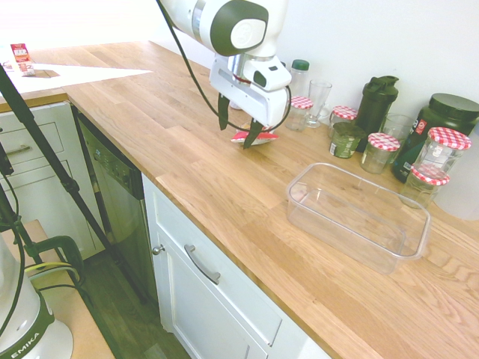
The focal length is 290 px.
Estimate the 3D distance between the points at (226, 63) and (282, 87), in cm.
13.9
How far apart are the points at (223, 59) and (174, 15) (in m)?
0.148
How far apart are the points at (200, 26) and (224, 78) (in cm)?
18.4
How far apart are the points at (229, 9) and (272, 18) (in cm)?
9.9
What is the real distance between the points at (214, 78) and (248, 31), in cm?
21.2
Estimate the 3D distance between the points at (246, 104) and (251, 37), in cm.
16.1
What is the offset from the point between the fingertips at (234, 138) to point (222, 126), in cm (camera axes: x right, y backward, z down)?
-2.9, -0.4, -3.2
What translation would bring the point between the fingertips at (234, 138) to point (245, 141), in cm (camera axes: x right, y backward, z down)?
2.6, 4.3, 1.3
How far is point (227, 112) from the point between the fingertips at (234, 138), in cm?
6.4
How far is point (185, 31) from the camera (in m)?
0.489
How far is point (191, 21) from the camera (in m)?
0.451
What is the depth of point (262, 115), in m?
0.581
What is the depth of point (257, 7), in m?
0.436
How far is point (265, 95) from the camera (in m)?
0.544
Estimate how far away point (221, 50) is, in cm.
45.2
